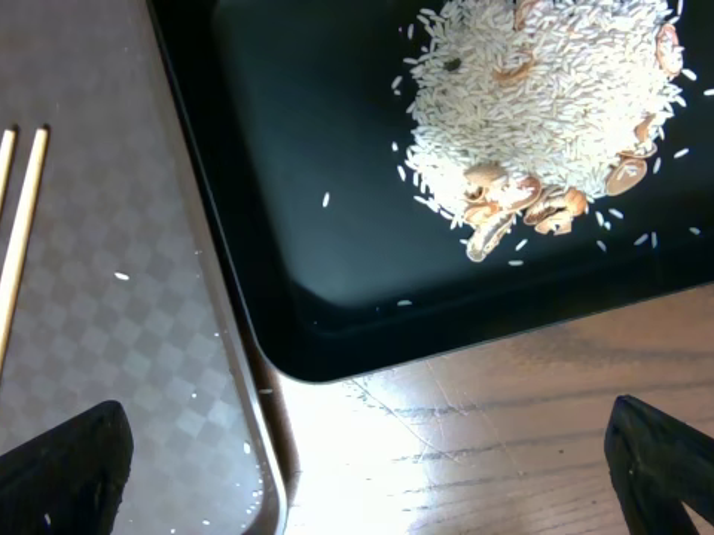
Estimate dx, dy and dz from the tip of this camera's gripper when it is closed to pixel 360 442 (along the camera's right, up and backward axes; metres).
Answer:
(0.002, -0.053, -0.148)

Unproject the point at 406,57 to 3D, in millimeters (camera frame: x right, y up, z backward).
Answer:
(23, 95, -216)

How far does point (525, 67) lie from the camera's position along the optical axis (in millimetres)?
209

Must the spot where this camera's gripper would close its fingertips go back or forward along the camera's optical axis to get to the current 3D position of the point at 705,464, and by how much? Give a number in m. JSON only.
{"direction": "back", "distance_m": 0.027}

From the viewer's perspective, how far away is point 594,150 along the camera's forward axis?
212 millimetres

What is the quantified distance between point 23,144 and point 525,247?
246mm

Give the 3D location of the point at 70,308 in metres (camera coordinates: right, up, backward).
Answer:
(-0.144, -0.021, -0.242)

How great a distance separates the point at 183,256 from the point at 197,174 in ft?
0.144

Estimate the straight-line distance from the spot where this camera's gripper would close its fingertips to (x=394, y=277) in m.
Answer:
0.138

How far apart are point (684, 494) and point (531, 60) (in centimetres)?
18.6

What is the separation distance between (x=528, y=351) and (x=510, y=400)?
2.6cm

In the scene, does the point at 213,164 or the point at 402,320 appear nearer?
the point at 213,164

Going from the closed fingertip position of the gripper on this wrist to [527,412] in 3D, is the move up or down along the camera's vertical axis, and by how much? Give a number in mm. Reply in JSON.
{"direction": "down", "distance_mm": 36}

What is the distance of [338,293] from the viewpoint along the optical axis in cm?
23.2

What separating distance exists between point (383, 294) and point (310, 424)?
0.076 m

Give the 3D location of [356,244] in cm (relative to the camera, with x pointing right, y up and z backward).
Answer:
(0.0, 1.1, -22.8)

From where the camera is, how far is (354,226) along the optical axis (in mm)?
227

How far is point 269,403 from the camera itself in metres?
0.243

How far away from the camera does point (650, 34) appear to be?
205mm

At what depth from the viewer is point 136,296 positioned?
0.239 meters

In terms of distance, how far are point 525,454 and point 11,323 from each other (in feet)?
0.880

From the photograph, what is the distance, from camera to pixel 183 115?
7.86 inches

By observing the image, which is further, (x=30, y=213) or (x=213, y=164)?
(x=30, y=213)

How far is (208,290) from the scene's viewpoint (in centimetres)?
23.5
